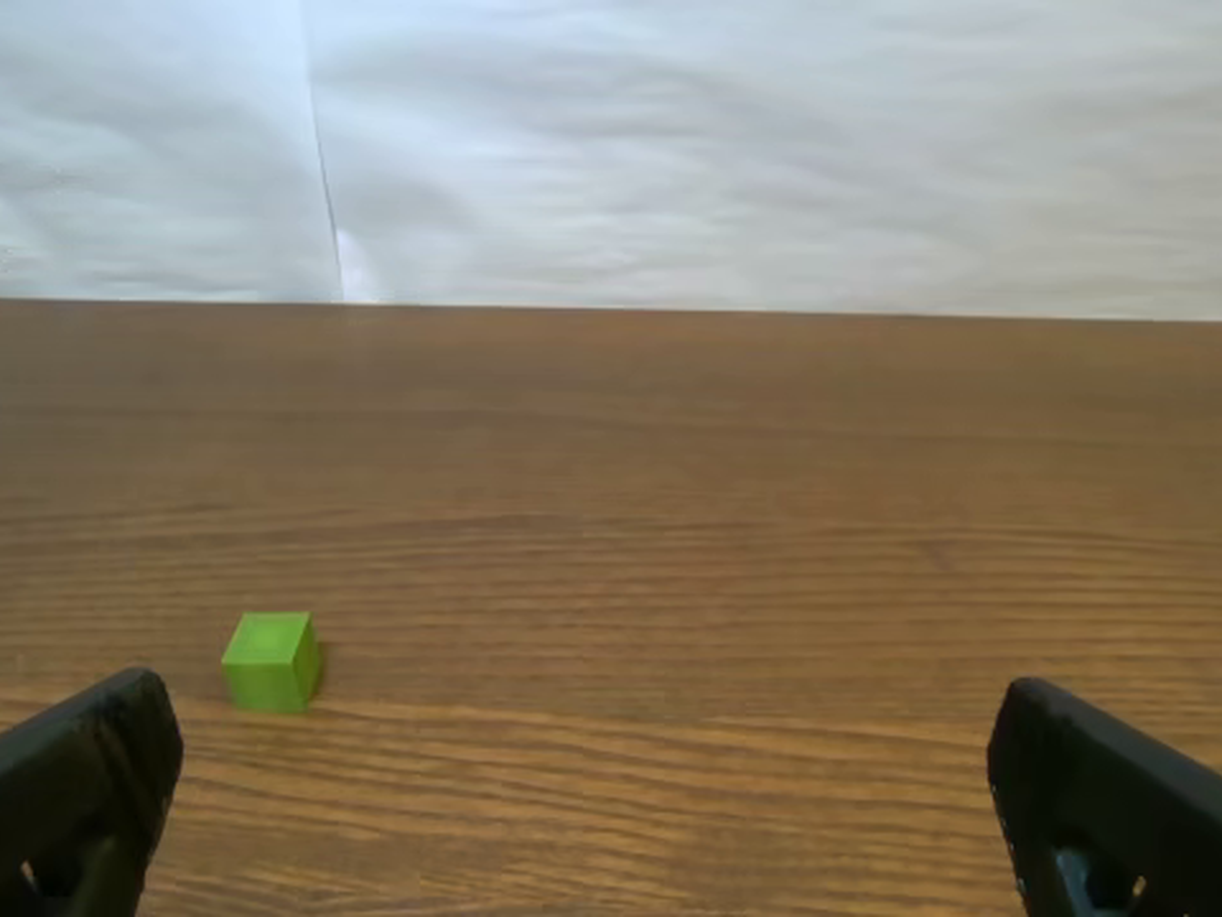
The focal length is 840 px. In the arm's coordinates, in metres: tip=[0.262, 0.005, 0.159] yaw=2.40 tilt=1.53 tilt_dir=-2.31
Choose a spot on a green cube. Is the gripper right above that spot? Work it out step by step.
Green cube: pixel (273, 658)
Where the gripper would land: below the picture
Error right in the picture ≈ -0.117 m
Error up in the picture ≈ 0.156 m
Picture right, in the arm's axes = (cos(yaw), sin(yaw)) = (cos(2.40), sin(2.40)) = (-0.737, 0.675)
Picture up, in the arm's axes = (-sin(yaw), cos(yaw)) = (-0.675, -0.737)
Move = error right × picture right + error up × picture up = -0.117 × (-0.737, 0.675) + 0.156 × (-0.675, -0.737) = (-0.019, -0.194) m
New position = tip + move = (0.262, 0.005) + (-0.019, -0.194) = (0.243, -0.189) m
Distance to move = √((-0.019)² + (-0.194)²) = 0.195 m
Lined up (within 0.02 m)? 0.195 ≥ 0.02, so no
